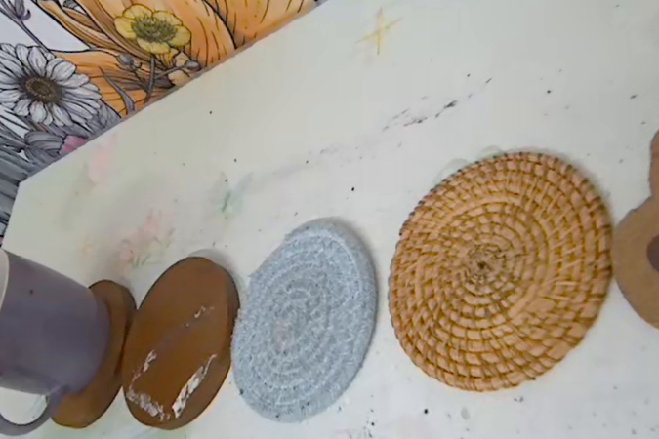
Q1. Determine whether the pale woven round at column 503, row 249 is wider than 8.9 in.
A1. No.

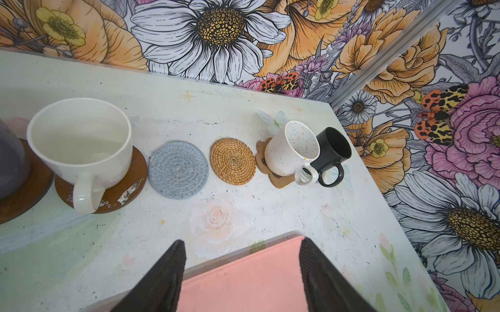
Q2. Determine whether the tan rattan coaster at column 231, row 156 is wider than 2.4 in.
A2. Yes.

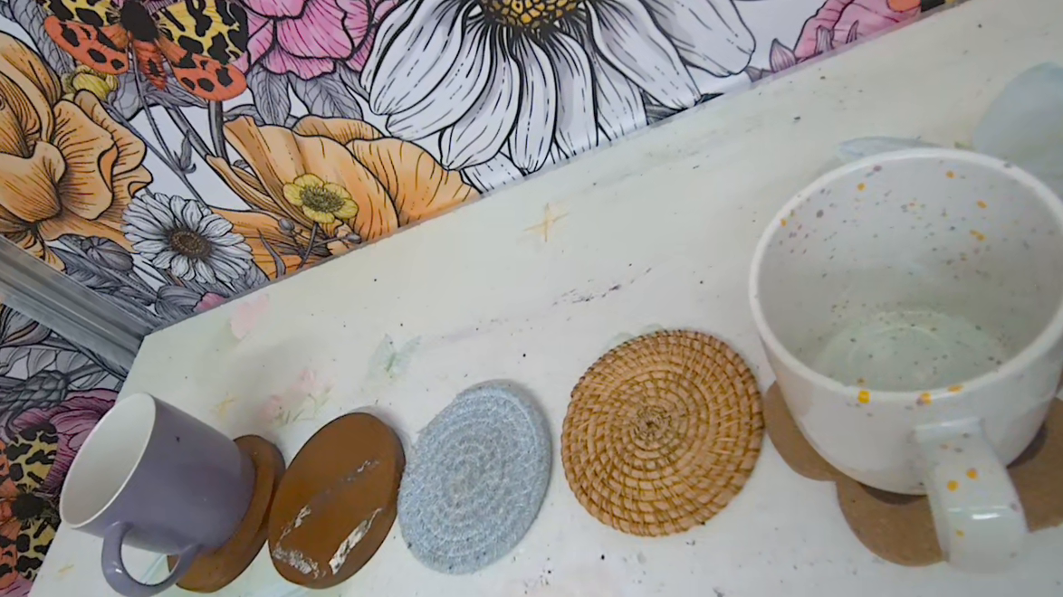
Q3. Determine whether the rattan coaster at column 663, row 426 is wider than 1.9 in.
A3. Yes.

